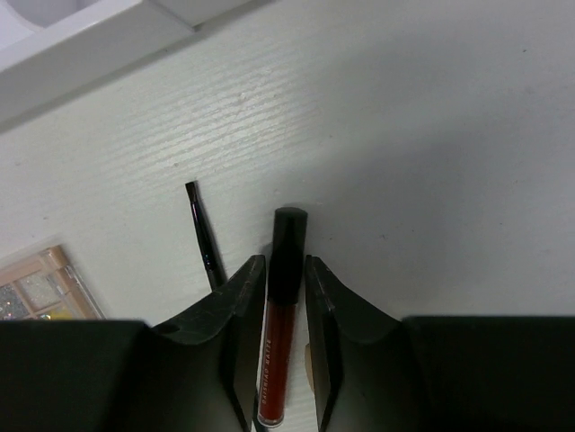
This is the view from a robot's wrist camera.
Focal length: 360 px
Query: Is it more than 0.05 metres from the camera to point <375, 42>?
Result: yes
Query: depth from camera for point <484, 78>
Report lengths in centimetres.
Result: ~12.4 centimetres
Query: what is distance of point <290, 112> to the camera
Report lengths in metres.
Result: ~0.133 metres
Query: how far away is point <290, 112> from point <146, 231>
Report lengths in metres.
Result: ~0.079 metres
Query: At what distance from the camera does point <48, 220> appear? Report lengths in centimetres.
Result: ~15.6 centimetres
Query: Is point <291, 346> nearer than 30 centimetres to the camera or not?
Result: yes
